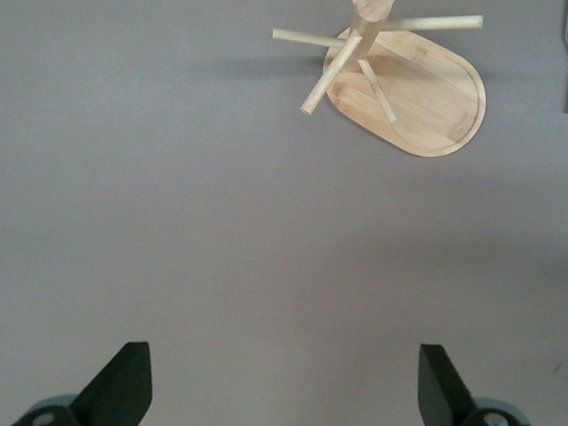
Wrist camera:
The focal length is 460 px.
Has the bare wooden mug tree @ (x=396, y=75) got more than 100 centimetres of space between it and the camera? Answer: nope
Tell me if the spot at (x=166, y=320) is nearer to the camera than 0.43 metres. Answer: nope
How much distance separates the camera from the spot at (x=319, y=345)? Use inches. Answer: 25.9 inches
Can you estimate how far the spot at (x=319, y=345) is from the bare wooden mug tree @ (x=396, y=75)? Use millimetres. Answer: 387 millimetres
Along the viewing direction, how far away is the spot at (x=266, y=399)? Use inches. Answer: 26.8 inches
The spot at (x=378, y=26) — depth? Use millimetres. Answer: 326 millimetres
